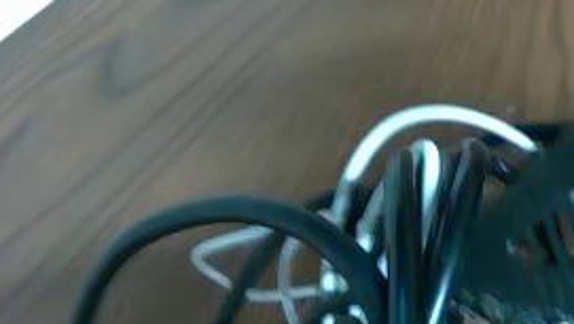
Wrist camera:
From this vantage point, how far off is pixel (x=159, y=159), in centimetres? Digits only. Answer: 39.0
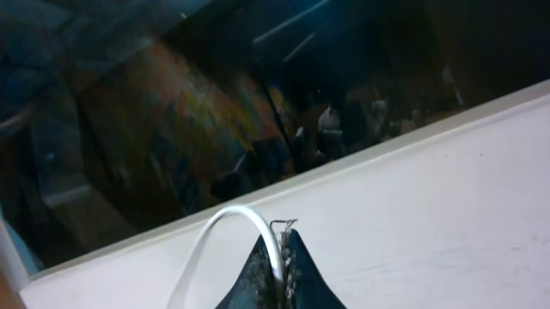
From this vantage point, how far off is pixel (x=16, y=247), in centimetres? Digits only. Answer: 92.5
